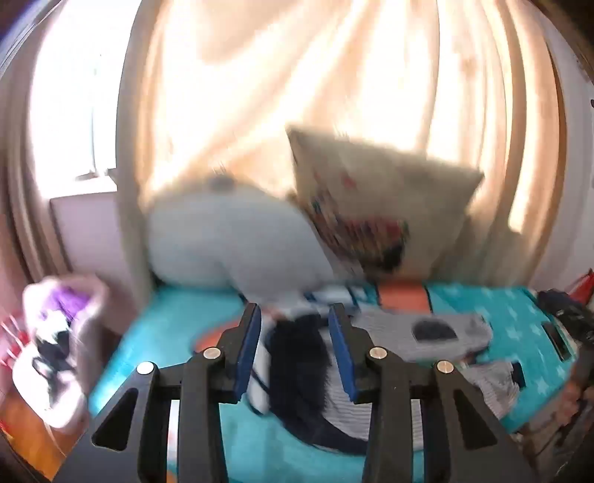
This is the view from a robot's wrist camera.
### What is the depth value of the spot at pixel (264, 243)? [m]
About 0.376 metres.

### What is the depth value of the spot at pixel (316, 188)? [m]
About 0.385 metres.

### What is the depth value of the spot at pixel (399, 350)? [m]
About 0.336 metres.

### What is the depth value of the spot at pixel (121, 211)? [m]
About 0.320 metres.

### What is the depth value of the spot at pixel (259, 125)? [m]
About 0.377 metres.

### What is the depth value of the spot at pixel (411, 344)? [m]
About 0.345 metres.

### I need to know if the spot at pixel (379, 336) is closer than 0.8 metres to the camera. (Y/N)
Y.

